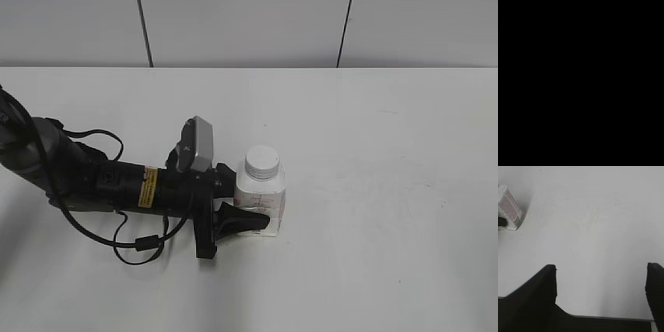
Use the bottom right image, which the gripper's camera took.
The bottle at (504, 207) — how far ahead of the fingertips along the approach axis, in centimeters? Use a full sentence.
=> Only counting the approach direction, the bottle at (504, 207) is forward of the fingertip plane by 28.6 cm.
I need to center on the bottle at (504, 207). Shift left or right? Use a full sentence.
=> To center on the bottle at (504, 207), the arm must translate left.
